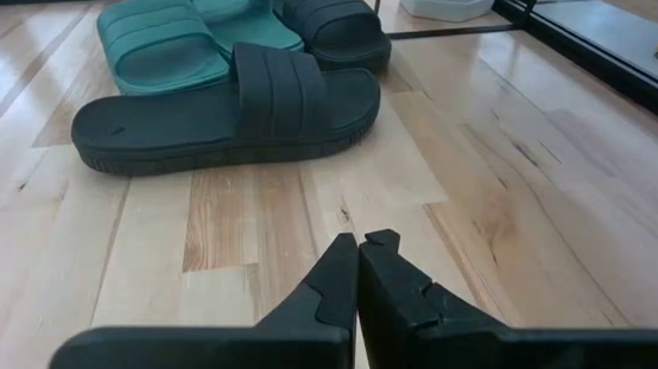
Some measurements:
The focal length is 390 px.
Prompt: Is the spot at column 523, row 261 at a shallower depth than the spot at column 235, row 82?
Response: Yes.

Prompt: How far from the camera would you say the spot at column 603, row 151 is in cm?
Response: The spot at column 603, row 151 sits about 31.3 cm away.

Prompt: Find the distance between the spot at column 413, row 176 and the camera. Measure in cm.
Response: Estimated at 28.8 cm.

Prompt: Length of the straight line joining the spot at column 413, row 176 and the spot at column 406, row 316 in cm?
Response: It's about 23.2 cm.

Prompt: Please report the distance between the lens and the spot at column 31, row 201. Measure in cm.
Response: Around 26.0 cm.

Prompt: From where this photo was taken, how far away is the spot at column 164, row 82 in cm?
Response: The camera is 33.7 cm from the spot at column 164, row 82.

